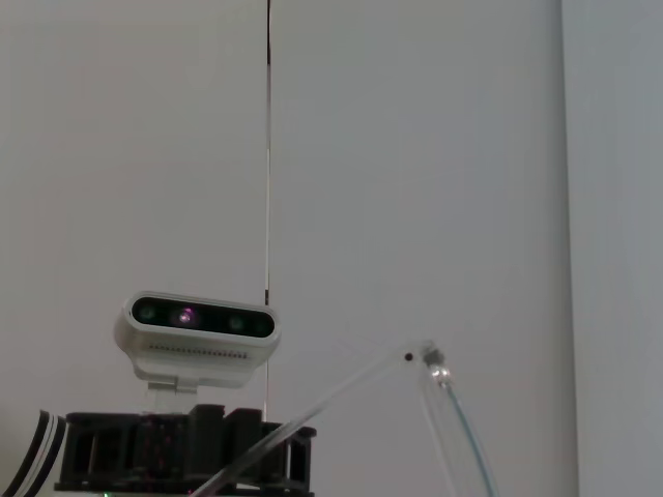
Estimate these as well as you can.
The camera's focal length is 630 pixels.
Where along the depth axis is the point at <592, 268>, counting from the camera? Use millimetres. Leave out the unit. 747
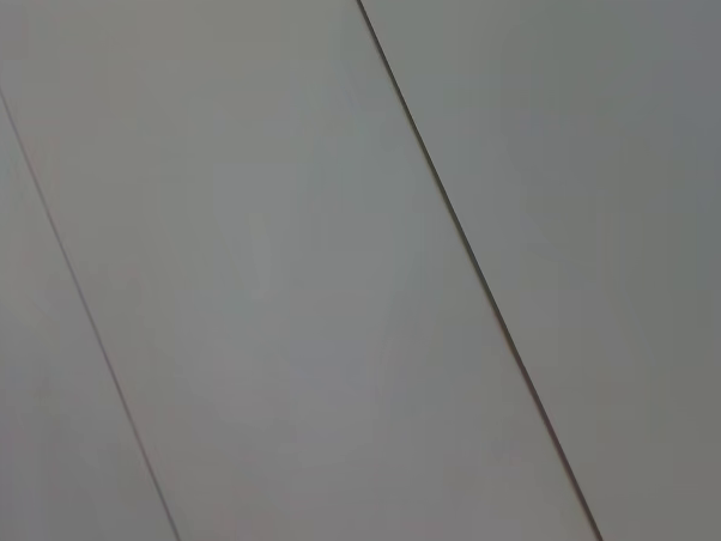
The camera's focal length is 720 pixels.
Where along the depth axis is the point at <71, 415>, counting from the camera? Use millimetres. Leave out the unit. 725
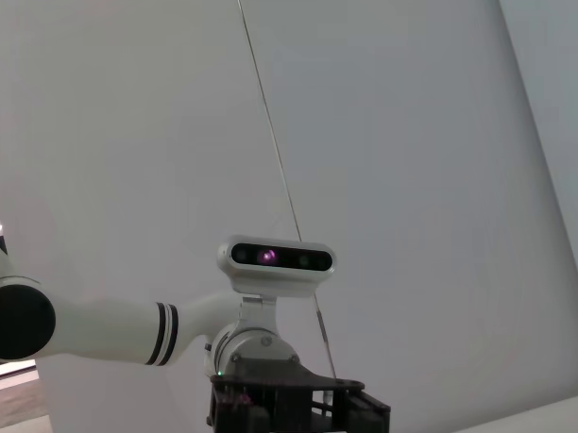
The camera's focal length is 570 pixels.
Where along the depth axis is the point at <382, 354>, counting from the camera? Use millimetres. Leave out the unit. 877
